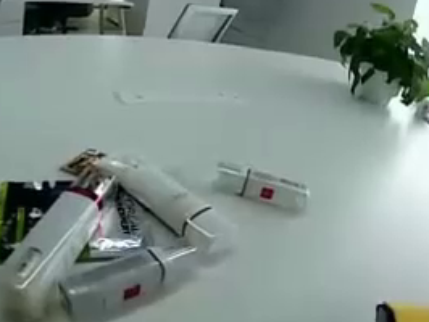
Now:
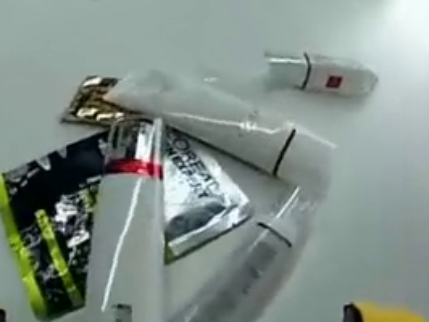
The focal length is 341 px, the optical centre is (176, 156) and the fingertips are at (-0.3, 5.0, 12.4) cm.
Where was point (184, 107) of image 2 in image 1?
[140, 180]
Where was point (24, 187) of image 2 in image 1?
[18, 193]
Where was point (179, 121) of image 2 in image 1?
[133, 188]
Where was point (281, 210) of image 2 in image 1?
[174, 255]
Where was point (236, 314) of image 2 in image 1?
[109, 302]
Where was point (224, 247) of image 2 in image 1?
[119, 260]
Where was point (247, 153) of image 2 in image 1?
[168, 218]
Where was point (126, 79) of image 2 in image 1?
[111, 155]
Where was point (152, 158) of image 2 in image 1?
[98, 193]
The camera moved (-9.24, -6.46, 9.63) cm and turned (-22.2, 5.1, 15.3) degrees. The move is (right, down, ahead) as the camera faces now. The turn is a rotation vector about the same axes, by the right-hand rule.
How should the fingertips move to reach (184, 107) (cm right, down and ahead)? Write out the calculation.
Same point in image 1: (140, 180)
Lens distortion: small
Without the rotation = (140, 180) rotated by (22.2, -5.1, -15.3) degrees = (96, 59)
Disparity in x = 96 - 184 = -88 px
Pixels from centre = 96 - 176 = -80 px
Depth = (focal length · move right - pixels from centre · move ahead) / disparity = (341 · (-9.24) - (-80) · 9.63) / (-88) = (-3150.84 - (-770.4)) / (-88) = -2380.44 / (-88) = 27.1 cm
Right of the camera = (x - centre x) · depth / focal length = (184 - 176) · 27.1 / 341 = 0.6 cm
Down from the camera = (y - centre y) · depth / focal length = (107 - 156) · 27.1 / 341 = -3.9 cm
Offset = (right, down, depth) - fingertips = (0.6, -3.9, 27.1) - (-0.3, 5.0, 12.4) = (0.9, -8.9, 14.7) cm
Is that point where the fingertips would close? no
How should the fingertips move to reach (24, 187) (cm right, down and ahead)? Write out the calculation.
Same point in image 1: (18, 193)
Lens distortion: too large to triangulate
Depth ≈ 23.6 cm
Right of the camera ≈ -11.3 cm
Down from the camera ≈ 2.3 cm
Offset = (right, down, depth) - fingertips = (-11.3, 2.3, 23.6) - (-0.3, 5.0, 12.4) = (-11.0, -2.7, 11.2) cm
Is that point where the fingertips would close? no
